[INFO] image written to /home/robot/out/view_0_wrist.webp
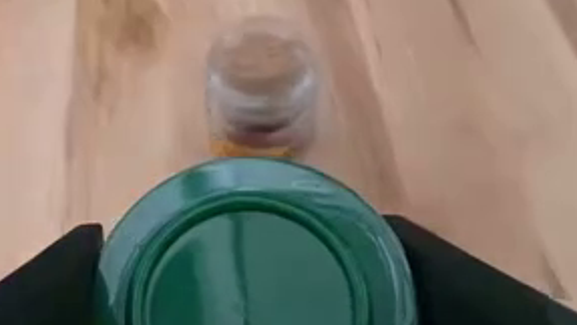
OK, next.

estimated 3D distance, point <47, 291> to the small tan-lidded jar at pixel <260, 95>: 152 millimeters
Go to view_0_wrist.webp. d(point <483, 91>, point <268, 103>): 111 millimeters
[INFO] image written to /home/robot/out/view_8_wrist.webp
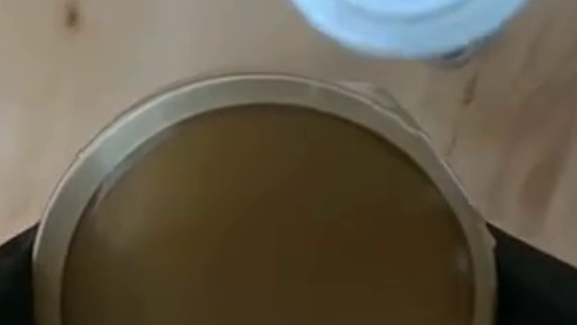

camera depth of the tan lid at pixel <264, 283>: 85 millimeters
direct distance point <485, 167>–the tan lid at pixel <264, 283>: 152 millimeters
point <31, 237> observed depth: 91 millimeters
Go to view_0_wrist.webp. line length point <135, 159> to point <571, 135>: 174 millimeters
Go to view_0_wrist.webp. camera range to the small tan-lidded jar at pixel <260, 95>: 220 millimeters
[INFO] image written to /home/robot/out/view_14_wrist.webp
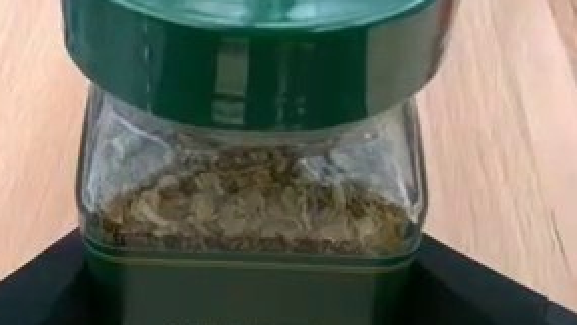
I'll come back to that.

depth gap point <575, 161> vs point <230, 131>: 329 millimeters
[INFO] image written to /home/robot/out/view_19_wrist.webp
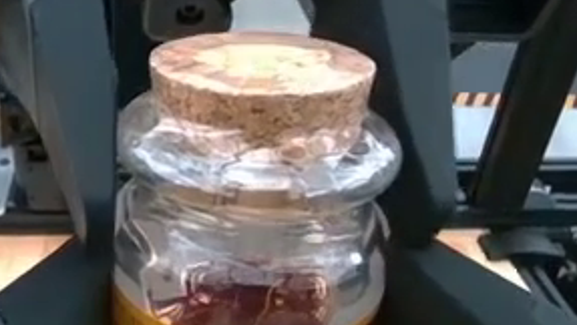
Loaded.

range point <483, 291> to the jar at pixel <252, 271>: 28 millimeters
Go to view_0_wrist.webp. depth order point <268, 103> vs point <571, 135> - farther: point <571, 135>
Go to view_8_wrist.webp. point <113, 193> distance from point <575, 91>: 171 millimeters
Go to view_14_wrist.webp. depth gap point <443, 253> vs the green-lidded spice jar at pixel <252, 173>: 22 millimeters
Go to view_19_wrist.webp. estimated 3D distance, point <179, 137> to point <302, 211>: 17 millimeters
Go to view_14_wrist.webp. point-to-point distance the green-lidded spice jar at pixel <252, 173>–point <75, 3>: 26 millimeters
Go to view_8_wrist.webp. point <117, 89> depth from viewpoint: 240 millimeters
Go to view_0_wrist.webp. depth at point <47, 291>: 73 millimeters
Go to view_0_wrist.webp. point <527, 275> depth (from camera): 242 millimeters
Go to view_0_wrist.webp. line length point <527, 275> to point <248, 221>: 180 millimeters
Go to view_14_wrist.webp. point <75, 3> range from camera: 63 millimeters
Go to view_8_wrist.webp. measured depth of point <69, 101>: 245 millimeters
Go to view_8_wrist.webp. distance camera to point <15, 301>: 75 millimeters
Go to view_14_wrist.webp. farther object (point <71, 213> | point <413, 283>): point <71, 213>
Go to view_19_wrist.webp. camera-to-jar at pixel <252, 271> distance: 80 millimeters
